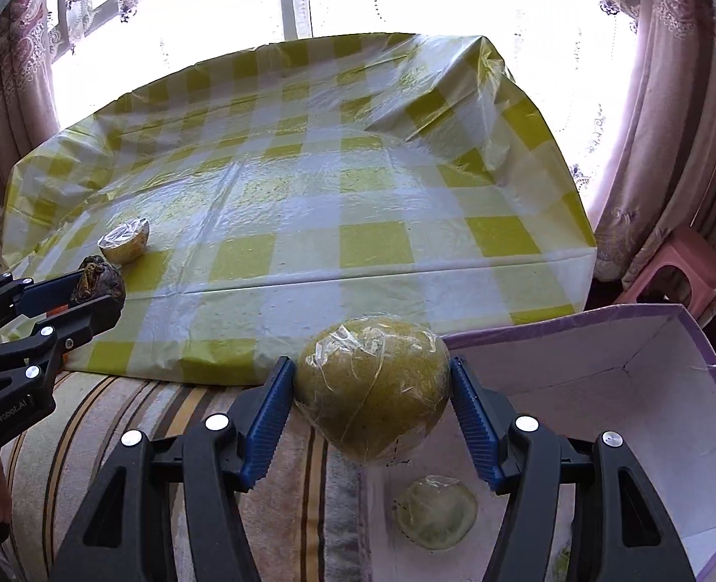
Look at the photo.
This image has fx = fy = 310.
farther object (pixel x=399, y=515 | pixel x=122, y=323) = pixel x=122, y=323
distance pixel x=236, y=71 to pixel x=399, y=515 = 77.2 centimetres
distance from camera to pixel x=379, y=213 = 27.6 centimetres
